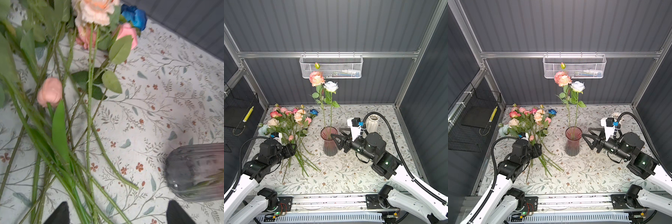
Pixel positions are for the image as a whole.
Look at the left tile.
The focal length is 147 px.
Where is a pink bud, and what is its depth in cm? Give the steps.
Location: (49, 91)
Edges: (42, 106), (59, 80)
Apparent span = √((59 − 42)² + (106 − 80)²) = 31 px
True span ≈ 4.6 cm
Depth = focal length × true span ÷ apparent span = 147 × 4.6 ÷ 31 = 21.8 cm
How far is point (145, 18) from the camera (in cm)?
35.9
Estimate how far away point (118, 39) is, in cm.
27.6
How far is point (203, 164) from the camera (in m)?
0.24
